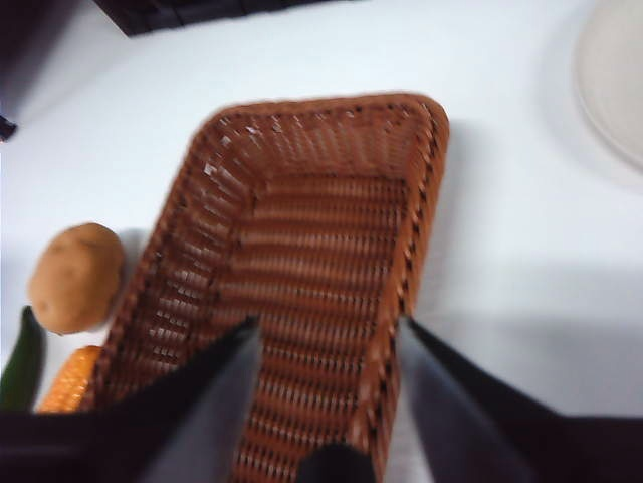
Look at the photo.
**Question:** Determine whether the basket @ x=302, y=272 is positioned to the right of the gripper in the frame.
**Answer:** No.

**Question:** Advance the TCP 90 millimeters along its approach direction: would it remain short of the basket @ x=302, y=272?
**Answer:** Yes.

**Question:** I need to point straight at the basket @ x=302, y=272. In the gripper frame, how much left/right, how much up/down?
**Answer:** Left 19 millimeters; down 69 millimeters.

